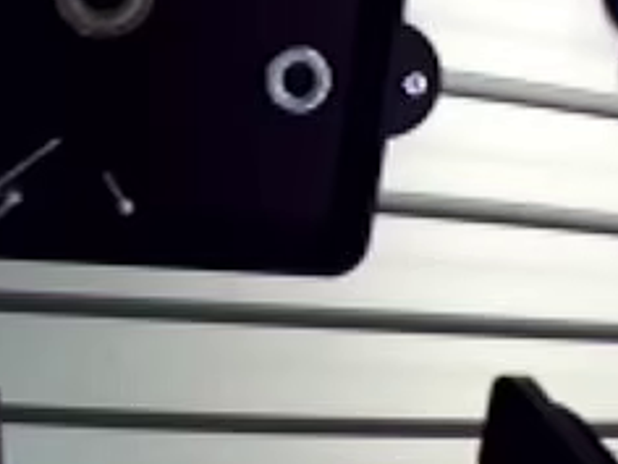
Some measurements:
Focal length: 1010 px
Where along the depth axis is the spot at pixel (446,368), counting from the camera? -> around 43.0 cm
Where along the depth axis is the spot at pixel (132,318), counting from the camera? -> around 38.9 cm
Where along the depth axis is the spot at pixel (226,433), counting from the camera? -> around 41.6 cm
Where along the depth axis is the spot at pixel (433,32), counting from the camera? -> around 37.9 cm
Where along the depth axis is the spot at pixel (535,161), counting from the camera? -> around 40.7 cm
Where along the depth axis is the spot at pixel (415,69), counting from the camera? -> around 37.2 cm
